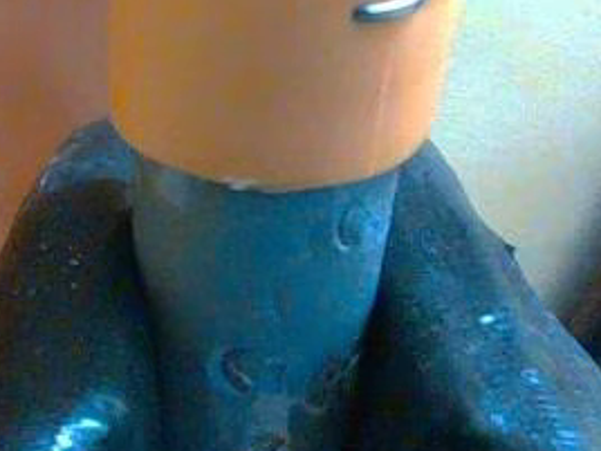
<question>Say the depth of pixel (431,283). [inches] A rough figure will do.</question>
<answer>3 inches.</answer>
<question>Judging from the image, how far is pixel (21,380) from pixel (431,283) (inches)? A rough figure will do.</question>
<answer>1 inch.</answer>
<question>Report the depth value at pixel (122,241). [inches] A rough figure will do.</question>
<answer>3 inches.</answer>
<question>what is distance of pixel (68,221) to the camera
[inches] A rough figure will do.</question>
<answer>3 inches.</answer>
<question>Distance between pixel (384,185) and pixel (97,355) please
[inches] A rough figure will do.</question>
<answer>1 inch.</answer>
